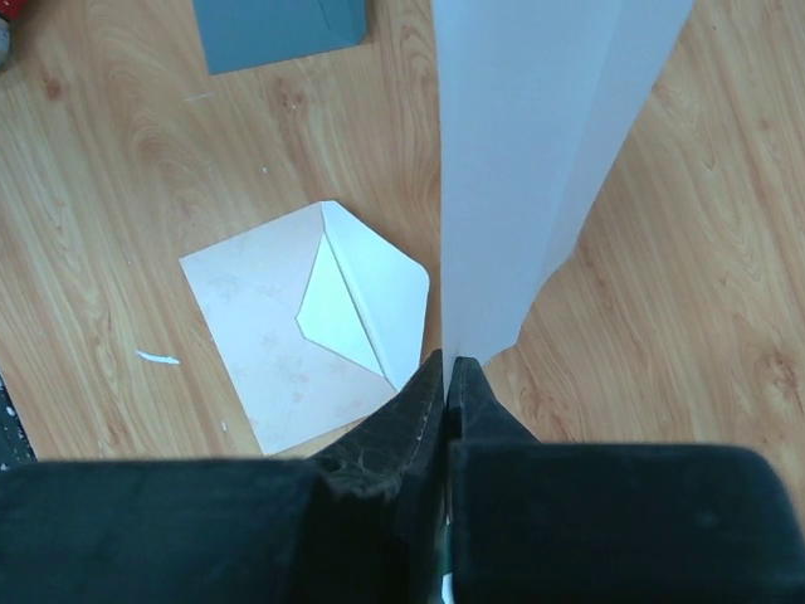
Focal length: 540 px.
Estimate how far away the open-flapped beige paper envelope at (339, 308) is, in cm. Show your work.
Real size: about 16.5 cm
Endpoints: (222, 359), (425, 272)
Size in the image = sqrt((425 - 222)^2 + (359 - 272)^2) = 221 px
Depth = focal length * real size / size in the image = 540 * 16.5 / 221 = 40.3 cm
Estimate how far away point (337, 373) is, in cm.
40.5
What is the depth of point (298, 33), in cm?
39.6
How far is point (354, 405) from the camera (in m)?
0.41
